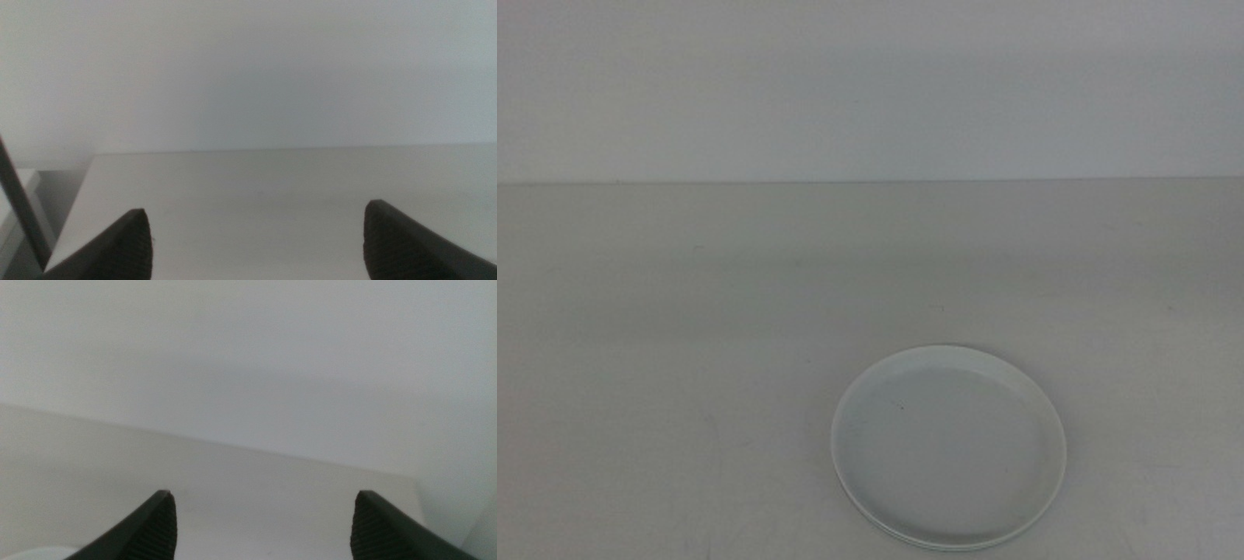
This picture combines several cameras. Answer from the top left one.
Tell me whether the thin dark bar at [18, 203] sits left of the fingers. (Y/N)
Y.
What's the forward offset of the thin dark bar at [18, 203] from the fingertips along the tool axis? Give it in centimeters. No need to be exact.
Around 29 cm.
